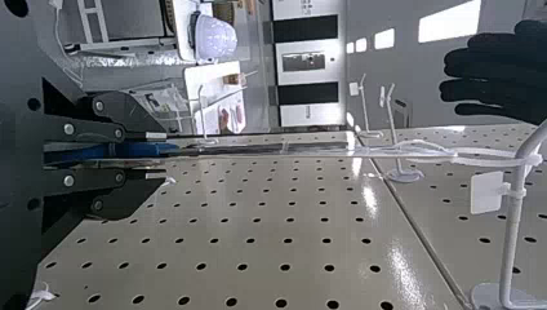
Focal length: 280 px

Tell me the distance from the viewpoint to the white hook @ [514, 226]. 12.3 centimetres.
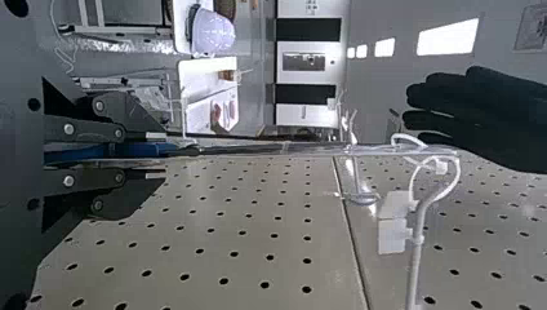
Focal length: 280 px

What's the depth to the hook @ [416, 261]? 13.6 centimetres.
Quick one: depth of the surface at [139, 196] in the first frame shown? 13.1 centimetres.
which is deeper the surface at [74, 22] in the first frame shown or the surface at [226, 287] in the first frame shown The surface at [74, 22] in the first frame shown.
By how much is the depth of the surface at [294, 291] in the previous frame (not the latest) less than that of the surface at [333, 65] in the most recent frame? 448.9 centimetres.
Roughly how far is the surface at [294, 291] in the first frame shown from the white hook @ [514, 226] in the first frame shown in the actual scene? 11.5 centimetres.
